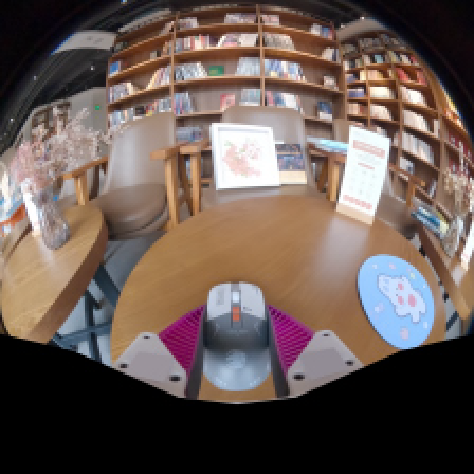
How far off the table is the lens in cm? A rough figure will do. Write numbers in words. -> Nineteen centimetres.
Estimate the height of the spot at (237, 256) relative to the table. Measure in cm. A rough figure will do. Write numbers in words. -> Zero centimetres.
